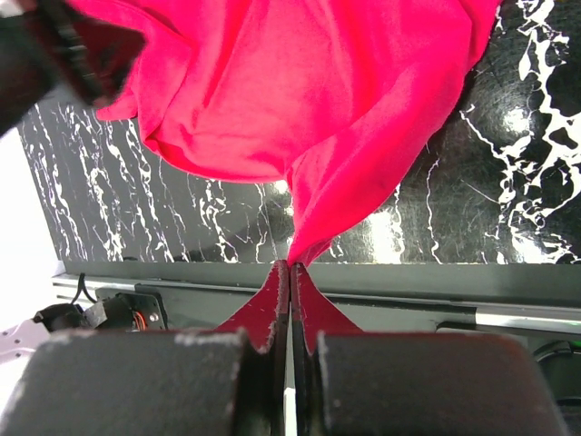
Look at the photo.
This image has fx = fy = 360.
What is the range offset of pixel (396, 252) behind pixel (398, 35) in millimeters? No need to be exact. Around 59 mm deeper.
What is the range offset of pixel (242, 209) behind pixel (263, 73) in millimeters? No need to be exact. Around 65 mm deeper.
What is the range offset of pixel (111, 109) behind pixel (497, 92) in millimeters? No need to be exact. Around 215 mm deeper.
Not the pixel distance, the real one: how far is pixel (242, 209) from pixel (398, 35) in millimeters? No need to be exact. Just about 238 mm.
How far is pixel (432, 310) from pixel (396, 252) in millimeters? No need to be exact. 61 mm
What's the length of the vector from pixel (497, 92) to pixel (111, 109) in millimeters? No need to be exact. ~444 mm
